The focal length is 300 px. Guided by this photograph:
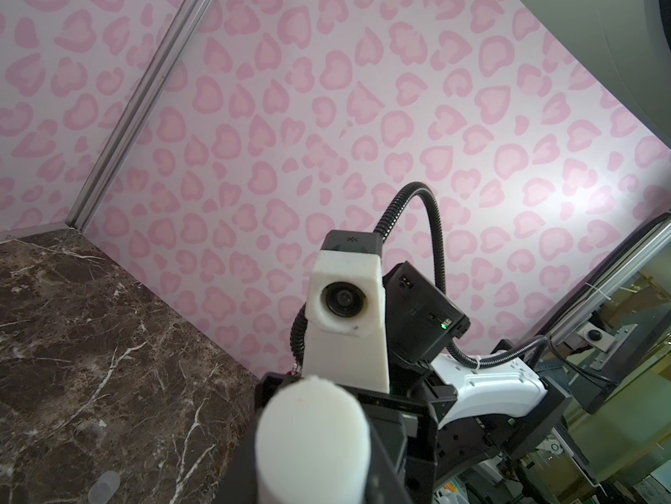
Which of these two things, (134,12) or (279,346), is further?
(279,346)

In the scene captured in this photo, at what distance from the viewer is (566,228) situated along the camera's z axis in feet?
2.36

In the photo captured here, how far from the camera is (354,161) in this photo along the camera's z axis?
68.2 centimetres

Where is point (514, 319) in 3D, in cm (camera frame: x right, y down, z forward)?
(42.6, 15.3, 76.2)

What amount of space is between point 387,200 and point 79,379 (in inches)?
25.42

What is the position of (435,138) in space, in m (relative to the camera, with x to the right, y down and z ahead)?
(0.215, -0.230, 0.679)

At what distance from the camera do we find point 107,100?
0.55m

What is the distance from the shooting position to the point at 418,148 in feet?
2.24

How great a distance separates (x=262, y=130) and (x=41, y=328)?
52.3 centimetres

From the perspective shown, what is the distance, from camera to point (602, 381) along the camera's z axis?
0.57 m

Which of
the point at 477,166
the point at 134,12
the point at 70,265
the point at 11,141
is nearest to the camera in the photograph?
the point at 11,141

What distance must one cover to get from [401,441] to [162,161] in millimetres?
738

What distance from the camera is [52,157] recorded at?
515 mm

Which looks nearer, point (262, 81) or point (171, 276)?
point (262, 81)

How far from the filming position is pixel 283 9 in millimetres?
608

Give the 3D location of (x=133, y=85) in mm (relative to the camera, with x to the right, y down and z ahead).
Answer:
(-420, -320, 585)

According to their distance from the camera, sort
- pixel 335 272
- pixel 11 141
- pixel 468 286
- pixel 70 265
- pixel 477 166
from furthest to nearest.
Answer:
pixel 468 286
pixel 477 166
pixel 70 265
pixel 11 141
pixel 335 272

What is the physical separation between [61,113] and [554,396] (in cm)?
85.1

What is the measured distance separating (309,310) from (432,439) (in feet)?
0.33

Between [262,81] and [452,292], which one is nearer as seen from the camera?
[262,81]

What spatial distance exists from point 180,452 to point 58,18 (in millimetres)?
627

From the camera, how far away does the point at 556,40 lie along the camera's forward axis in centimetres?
64.7

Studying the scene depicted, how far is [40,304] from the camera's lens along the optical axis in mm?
450
